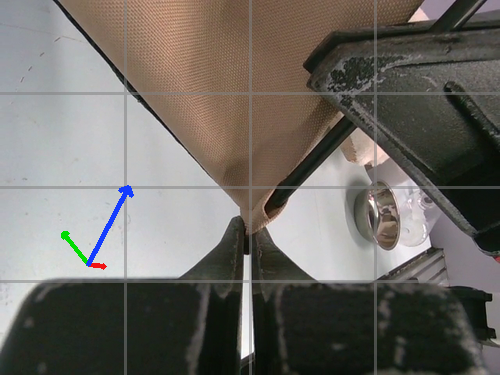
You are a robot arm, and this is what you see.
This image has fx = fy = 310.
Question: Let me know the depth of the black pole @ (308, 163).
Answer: 4.2 inches

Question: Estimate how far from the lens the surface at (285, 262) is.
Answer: 3.6 inches

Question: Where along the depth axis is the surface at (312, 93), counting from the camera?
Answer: 3.9 inches

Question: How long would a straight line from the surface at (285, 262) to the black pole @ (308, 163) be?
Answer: 1.4 inches

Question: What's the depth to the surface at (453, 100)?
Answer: 3.2 inches

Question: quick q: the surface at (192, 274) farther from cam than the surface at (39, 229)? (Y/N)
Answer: N

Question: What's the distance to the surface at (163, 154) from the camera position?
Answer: 11.2 inches

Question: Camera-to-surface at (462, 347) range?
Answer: 1.2 inches

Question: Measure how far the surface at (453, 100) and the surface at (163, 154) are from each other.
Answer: 9.7 inches

